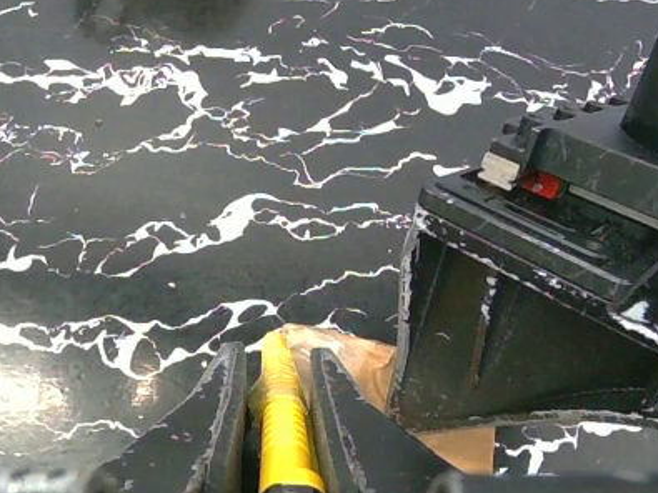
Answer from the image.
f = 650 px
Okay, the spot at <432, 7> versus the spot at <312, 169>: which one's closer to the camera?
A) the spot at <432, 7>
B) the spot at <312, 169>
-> B) the spot at <312, 169>
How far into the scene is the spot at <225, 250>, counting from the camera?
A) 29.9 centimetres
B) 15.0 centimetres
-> A) 29.9 centimetres
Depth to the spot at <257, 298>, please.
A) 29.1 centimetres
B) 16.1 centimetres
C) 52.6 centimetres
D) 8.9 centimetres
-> A) 29.1 centimetres
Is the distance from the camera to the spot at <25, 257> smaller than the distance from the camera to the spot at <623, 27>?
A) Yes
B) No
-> A) Yes
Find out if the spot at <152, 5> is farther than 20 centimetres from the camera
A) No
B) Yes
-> B) Yes
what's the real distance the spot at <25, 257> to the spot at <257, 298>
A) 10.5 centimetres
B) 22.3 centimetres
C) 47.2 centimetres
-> A) 10.5 centimetres
